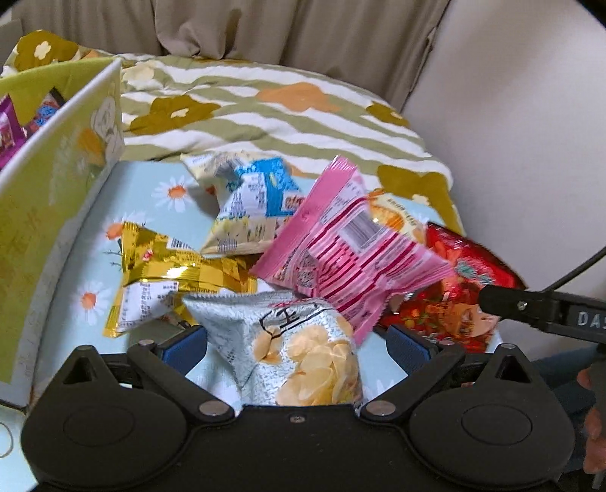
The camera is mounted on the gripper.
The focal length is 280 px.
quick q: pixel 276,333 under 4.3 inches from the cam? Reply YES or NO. NO
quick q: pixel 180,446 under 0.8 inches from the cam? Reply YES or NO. NO
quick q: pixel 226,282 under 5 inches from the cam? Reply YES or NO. NO
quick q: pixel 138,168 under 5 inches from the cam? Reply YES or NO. NO
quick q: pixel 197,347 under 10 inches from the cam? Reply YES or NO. YES
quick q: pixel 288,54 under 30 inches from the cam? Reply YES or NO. NO
